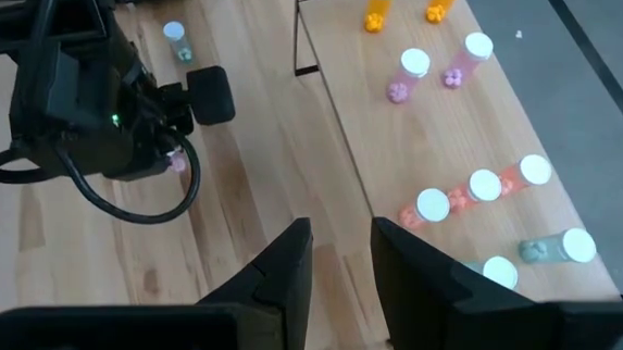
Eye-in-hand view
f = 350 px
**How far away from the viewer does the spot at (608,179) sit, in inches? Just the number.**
56.2

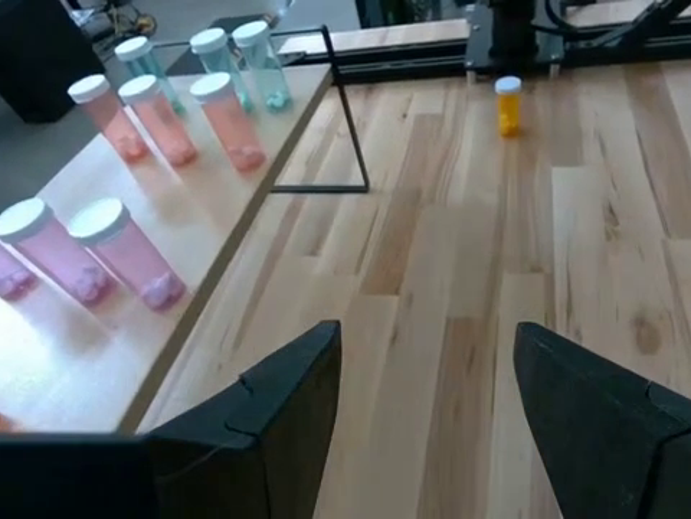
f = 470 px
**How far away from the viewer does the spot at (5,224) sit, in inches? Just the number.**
9.6

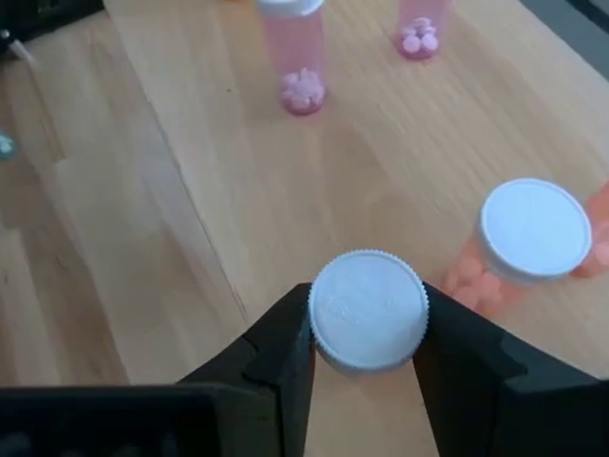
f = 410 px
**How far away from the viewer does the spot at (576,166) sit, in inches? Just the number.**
6.6

